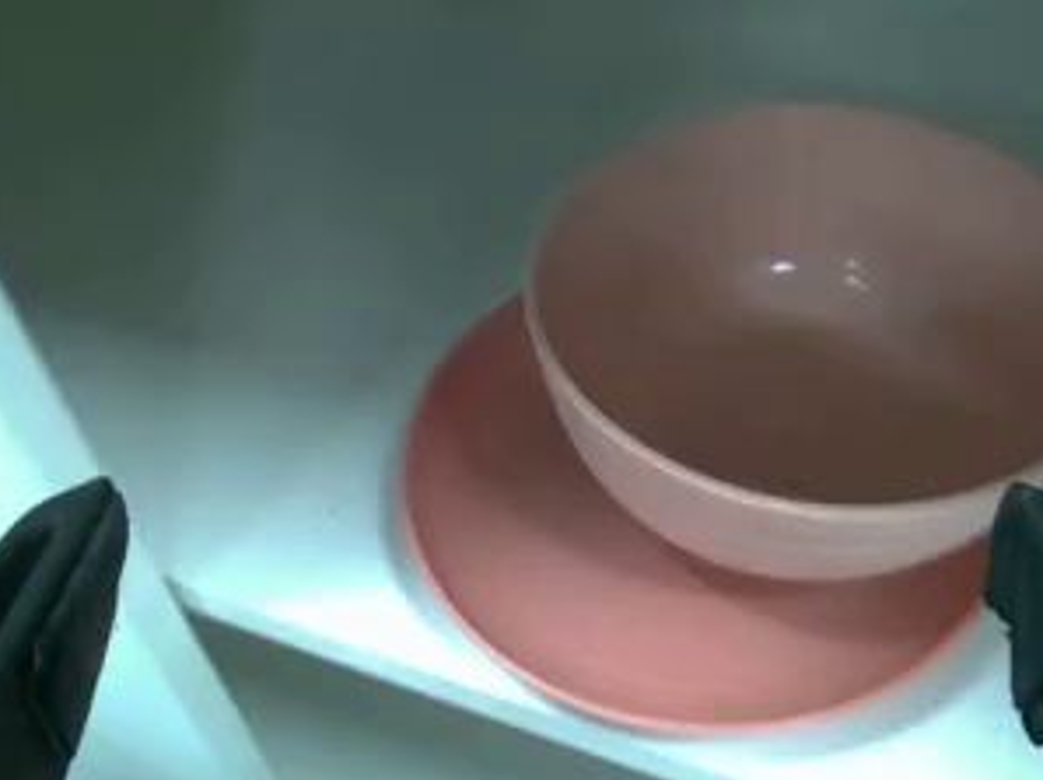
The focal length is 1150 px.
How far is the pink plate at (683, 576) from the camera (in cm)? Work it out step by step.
Physical size ≈ 14.2 cm
Edges: (410, 435), (892, 685)
Size in the image = √((892 − 410)² + (685 − 435)²) = 543 px
Distance = focal length × physical size / size in the image = 1150 × 14.2 / 543 = 30.1 cm
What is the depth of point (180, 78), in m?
0.464
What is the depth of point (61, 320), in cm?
41.4
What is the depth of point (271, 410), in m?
0.377
